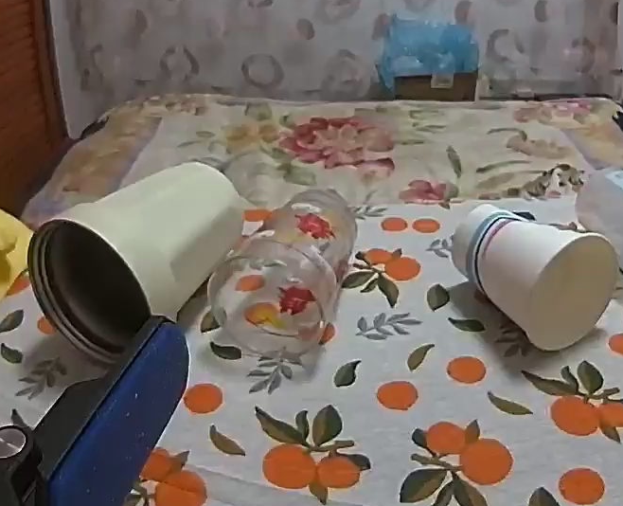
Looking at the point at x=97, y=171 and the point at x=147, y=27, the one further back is the point at x=147, y=27.
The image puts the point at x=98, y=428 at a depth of 3 inches.
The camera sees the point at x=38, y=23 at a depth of 47 inches.
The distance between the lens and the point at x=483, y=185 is 43 inches.
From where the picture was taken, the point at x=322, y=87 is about 87 inches away.
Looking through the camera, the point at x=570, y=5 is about 77 inches away.
